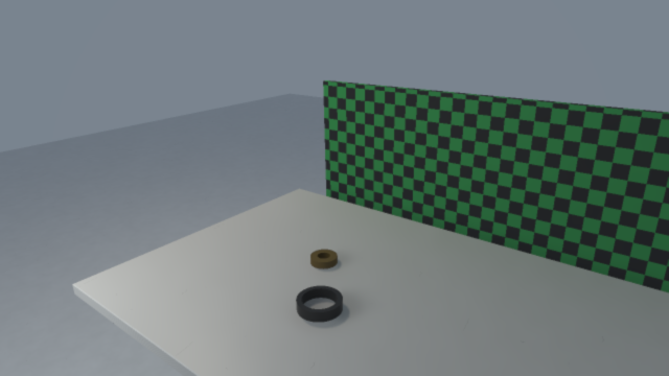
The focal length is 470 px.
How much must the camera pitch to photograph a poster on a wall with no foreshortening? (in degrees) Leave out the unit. 21
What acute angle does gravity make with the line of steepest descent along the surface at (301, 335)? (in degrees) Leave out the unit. 90
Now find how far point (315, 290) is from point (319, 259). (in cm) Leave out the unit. 14
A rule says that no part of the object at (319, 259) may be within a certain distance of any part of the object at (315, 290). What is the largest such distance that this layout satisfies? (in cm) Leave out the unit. 11
